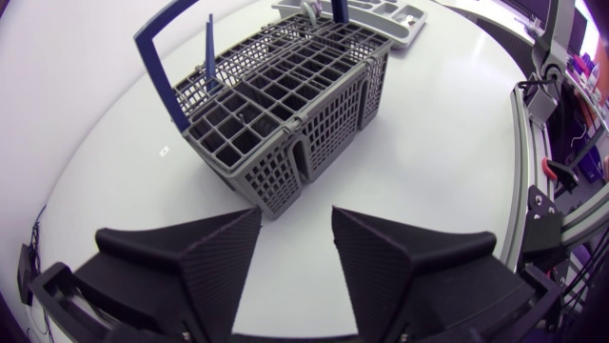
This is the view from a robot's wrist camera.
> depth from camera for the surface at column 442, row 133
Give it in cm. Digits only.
26.1
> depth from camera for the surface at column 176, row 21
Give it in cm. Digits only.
50.6
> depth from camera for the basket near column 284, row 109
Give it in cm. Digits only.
15.6
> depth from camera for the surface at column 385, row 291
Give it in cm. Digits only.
5.0
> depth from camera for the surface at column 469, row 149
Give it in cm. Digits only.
24.1
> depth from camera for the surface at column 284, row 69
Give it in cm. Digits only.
18.5
